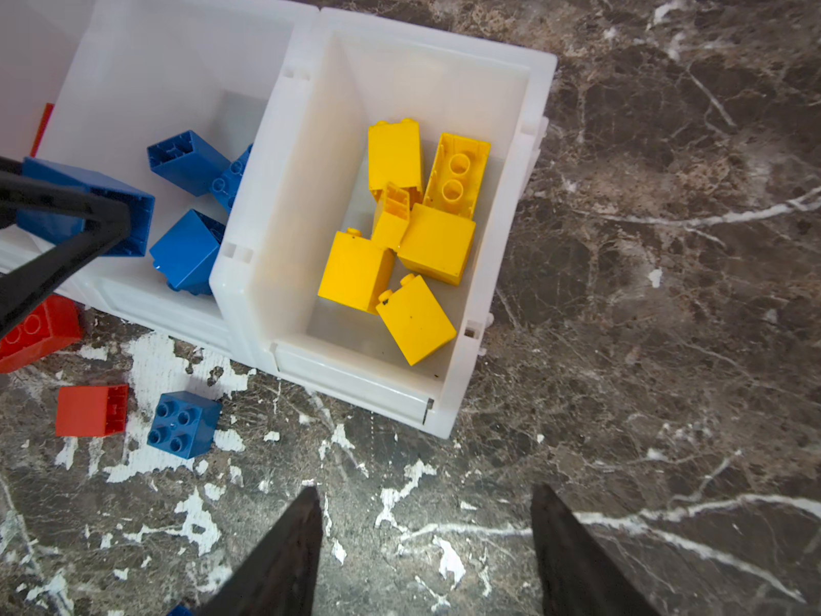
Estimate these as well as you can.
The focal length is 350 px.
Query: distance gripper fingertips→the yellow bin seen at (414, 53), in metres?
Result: roughly 0.184 metres
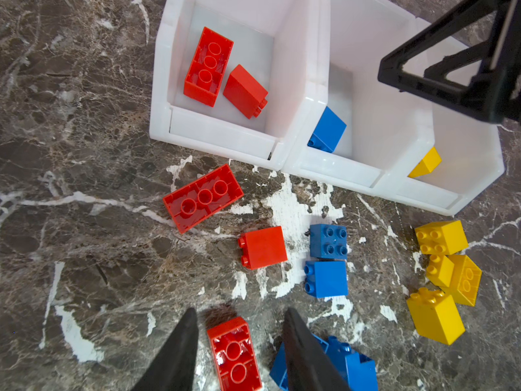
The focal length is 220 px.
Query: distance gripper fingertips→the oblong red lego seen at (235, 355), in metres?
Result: roughly 0.106 metres
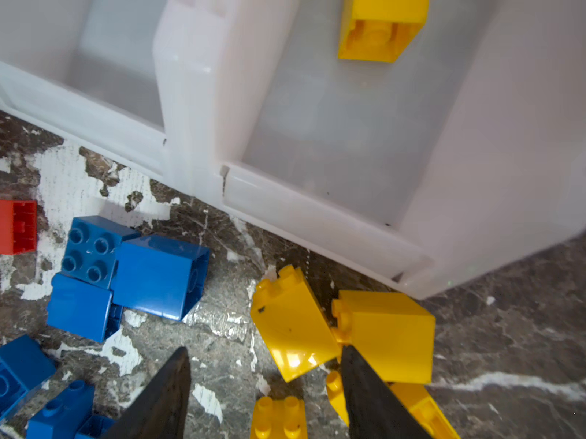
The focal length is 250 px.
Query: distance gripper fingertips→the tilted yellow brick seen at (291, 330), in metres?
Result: roughly 0.033 metres
